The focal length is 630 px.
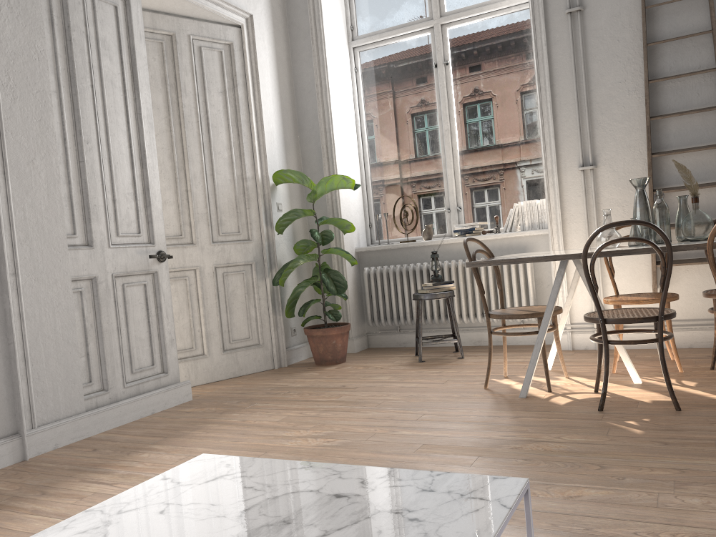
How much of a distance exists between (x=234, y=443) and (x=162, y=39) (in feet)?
10.4

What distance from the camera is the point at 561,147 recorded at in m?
4.79

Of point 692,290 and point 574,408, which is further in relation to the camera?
point 692,290

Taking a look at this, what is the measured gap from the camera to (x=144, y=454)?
3.10m

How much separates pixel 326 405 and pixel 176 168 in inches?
87.0

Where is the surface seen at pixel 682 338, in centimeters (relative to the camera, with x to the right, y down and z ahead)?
(229, 50, 448)

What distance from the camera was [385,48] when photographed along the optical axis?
593 centimetres

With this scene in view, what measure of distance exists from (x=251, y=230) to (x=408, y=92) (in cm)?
200

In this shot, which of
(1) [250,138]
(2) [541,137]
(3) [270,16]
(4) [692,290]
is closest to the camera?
(4) [692,290]

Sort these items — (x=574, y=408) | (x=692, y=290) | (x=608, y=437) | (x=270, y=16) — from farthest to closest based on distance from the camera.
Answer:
(x=270, y=16) → (x=692, y=290) → (x=574, y=408) → (x=608, y=437)

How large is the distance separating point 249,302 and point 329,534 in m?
4.12

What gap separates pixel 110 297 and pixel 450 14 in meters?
3.79

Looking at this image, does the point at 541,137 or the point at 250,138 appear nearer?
the point at 541,137

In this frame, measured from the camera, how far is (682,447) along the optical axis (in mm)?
2484

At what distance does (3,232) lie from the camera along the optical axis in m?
3.19

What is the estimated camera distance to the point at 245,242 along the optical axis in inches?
201

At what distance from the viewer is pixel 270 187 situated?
207 inches

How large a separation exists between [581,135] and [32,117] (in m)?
3.63

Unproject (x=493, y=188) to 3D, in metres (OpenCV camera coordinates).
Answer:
(1.19, -0.70, 5.55)

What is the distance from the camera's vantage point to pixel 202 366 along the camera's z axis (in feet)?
15.8

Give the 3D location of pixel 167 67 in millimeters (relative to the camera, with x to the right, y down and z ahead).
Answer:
(-1429, -1509, 4779)

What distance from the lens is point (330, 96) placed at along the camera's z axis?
5665 millimetres

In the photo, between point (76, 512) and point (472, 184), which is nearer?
point (76, 512)
